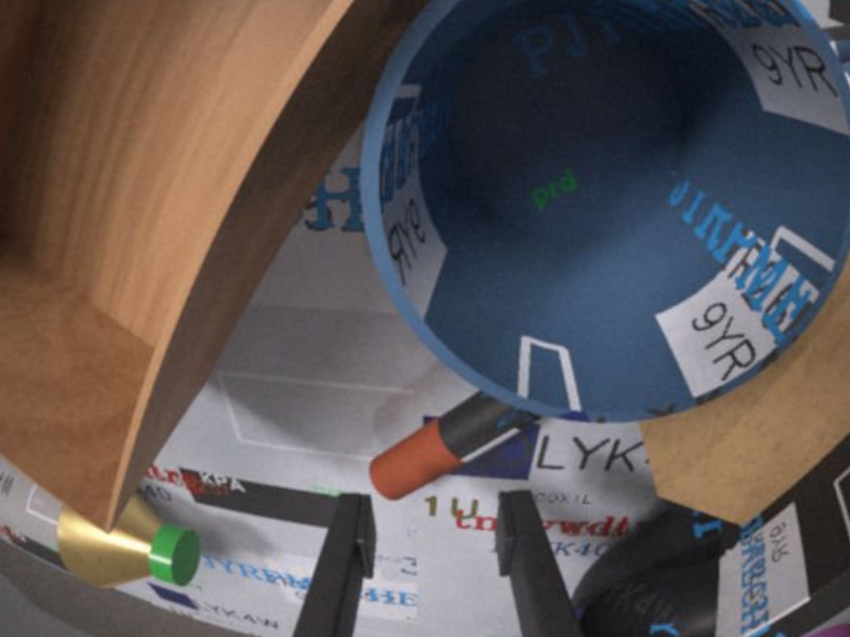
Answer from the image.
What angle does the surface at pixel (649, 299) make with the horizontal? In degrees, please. 85
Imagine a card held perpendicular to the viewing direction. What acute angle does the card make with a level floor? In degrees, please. 32
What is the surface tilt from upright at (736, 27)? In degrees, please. 5
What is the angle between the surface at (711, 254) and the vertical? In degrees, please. 5
